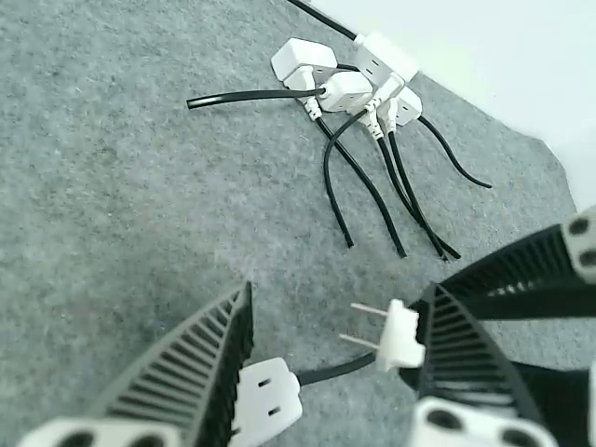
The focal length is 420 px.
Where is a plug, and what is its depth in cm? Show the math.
Position in the image: (348, 88)
Endpoints: (345, 72), (345, 110)
Size in the image = 110 - 72 = 38 px
Real size: about 3.2 cm
Depth = focal length * real size / size in the image = 420 * 3.2 / 38 = 35.4 cm
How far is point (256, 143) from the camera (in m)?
0.28
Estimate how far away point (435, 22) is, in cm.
48.4
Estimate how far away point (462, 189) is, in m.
0.45
